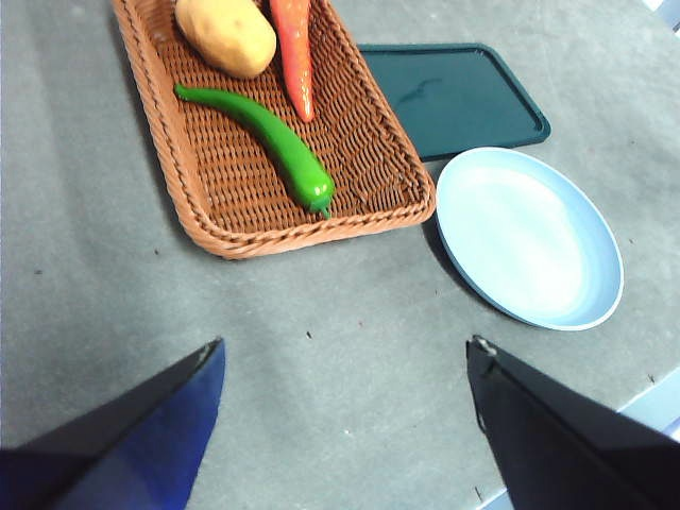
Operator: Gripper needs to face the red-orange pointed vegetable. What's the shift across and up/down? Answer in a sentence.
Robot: Shift it 0.047 metres to the left and 0.089 metres up.
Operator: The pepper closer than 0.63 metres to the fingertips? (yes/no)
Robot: yes
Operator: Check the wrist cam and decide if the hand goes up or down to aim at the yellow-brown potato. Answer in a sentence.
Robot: Move the hand up.
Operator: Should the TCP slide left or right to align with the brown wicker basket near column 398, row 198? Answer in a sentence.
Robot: The answer is right.
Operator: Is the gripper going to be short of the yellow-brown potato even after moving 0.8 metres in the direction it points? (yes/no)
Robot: no
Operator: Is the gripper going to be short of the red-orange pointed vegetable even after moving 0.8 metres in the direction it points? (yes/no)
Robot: no
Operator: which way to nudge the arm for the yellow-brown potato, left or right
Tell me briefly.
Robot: Easy: left.
